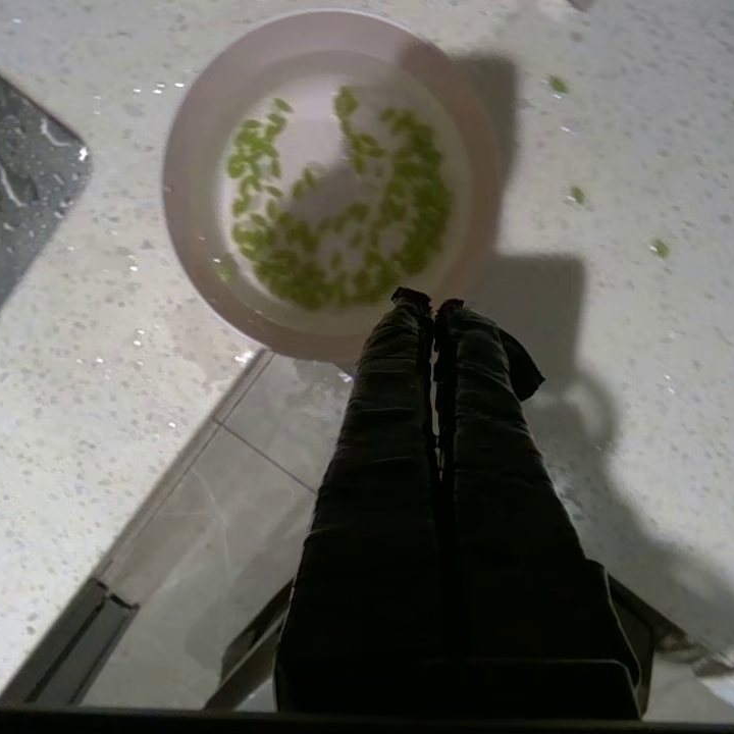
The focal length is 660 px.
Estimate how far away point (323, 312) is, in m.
0.283
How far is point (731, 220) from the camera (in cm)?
29.7
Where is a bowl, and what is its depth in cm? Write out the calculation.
Position in the image: (318, 57)
Opposite edges: (181, 263), (477, 93)
Span in pixels = sqrt((477 - 181)^2 + (263 - 93)^2) = 341 px
Actual span: about 13.5 cm
Depth = focal length * actual span / span in pixels = 660 * 13.5 / 341 = 26.1 cm
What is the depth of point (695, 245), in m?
0.298
